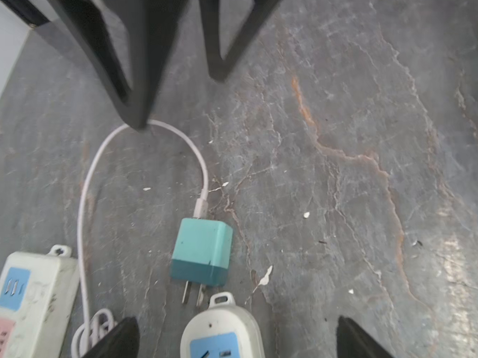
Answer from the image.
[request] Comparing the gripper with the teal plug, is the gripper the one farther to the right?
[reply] yes
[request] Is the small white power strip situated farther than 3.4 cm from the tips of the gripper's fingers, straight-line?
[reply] yes
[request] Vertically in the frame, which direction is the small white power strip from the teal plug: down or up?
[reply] down
